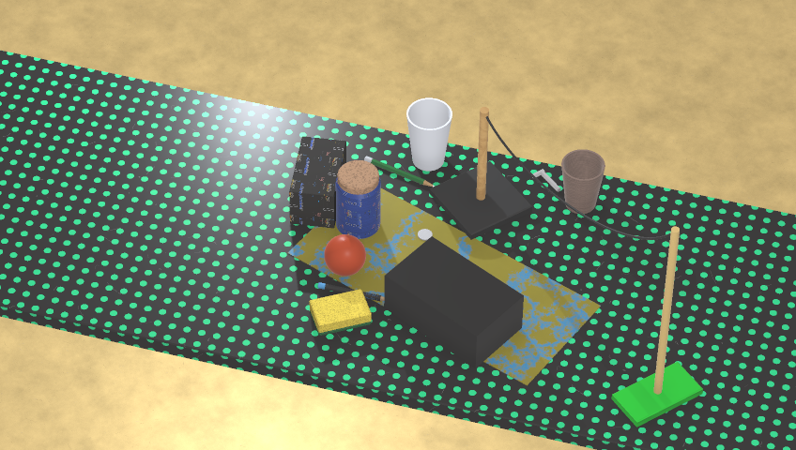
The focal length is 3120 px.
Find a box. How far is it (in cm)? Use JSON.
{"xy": [453, 302], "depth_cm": 482.2}
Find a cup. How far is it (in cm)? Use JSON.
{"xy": [582, 179], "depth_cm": 499.1}
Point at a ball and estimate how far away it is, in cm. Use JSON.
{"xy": [344, 255], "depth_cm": 491.4}
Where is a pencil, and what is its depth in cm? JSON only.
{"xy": [397, 172], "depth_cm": 511.2}
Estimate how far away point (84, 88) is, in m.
5.249
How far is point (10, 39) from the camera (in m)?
6.265
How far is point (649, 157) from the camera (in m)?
6.057
